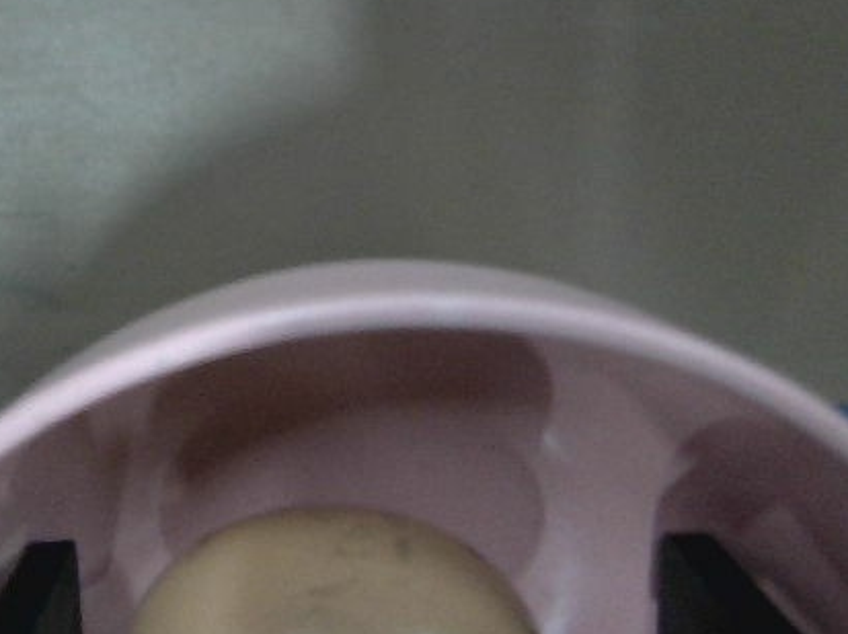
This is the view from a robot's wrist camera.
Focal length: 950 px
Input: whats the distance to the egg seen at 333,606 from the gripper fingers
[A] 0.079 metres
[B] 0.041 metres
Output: B
